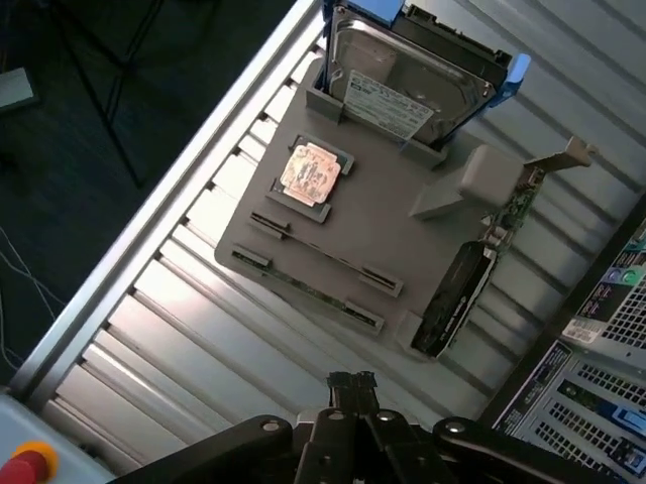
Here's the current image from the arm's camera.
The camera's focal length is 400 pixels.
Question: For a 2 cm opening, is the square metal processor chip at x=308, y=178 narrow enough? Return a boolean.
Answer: false

